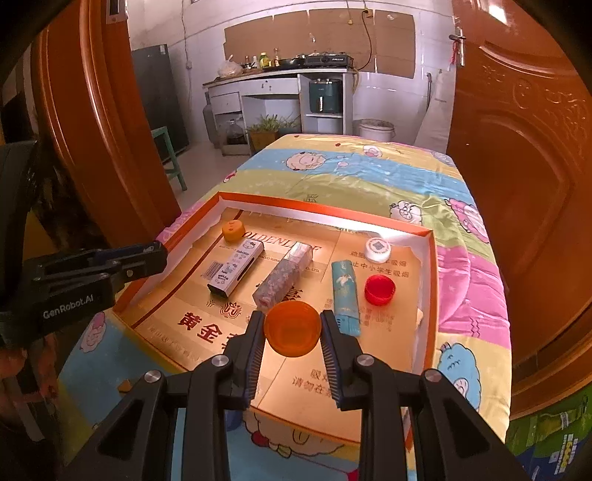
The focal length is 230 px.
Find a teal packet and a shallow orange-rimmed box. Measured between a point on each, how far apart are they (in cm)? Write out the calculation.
Teal packet: at (344, 292), depth ≈ 20.3 cm
Shallow orange-rimmed box: at (431, 281), depth ≈ 19.2 cm
Gap in the image plane ≈ 8.8 cm
Depth gap = 20.3 − 19.2 = 1.1 cm
Distance = √(gap in the image plane² + depth gap²) = √(8.8² + 1.1²) = 8.9 cm
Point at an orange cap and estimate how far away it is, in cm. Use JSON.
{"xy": [293, 327], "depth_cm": 10.8}
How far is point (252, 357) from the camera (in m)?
0.080
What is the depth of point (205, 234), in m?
0.303
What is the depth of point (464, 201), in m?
0.321
